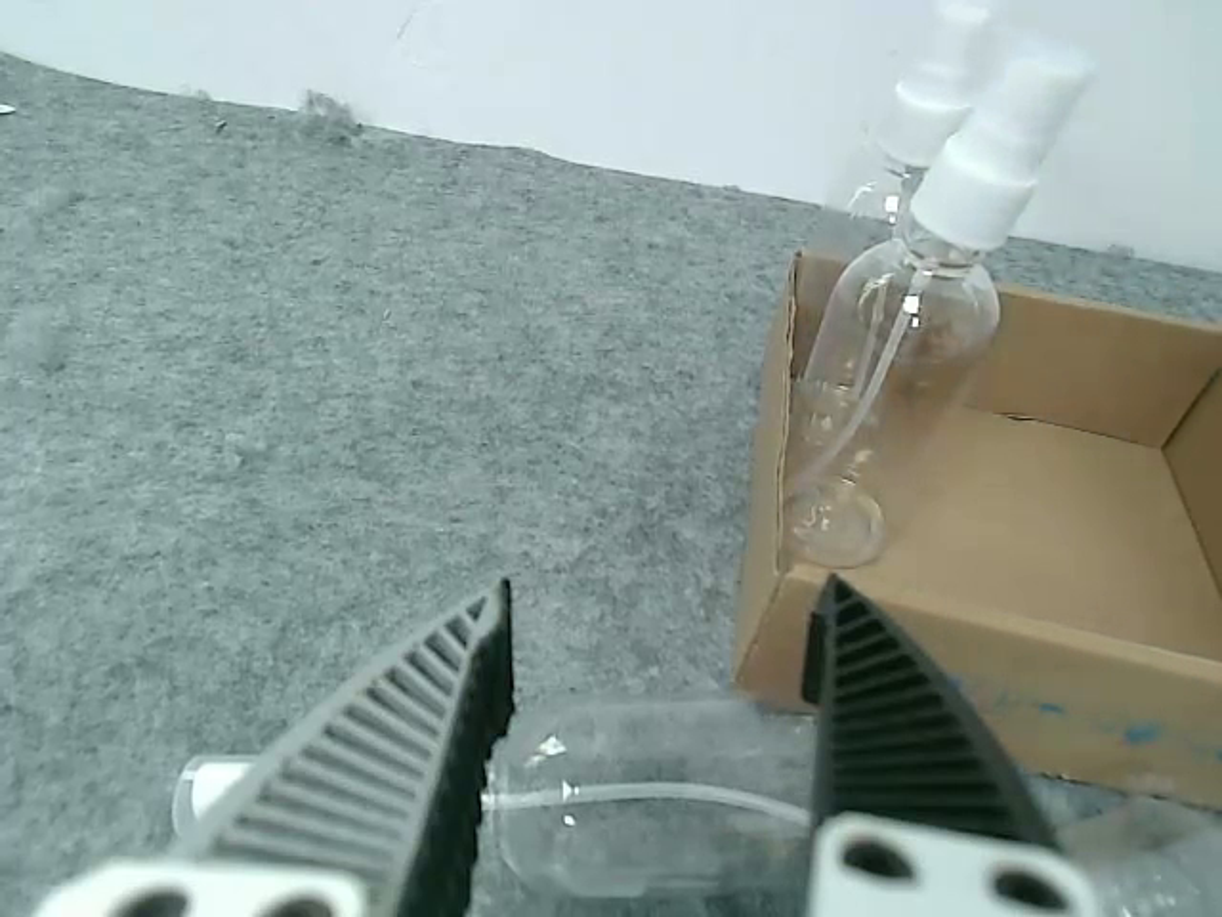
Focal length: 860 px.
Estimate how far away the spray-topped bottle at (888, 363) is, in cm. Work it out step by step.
True size ~ 15.0 cm
Edges: (797, 553), (1043, 44)
Size in pixels = sqrt((1043 - 797)**2 + (553 - 44)**2) = 565 px
Depth = focal length * true size / size in pixels = 860 * 15.0 / 565 = 22.8 cm
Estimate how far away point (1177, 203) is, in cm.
42.5
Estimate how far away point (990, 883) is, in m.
0.072
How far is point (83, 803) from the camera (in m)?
0.196
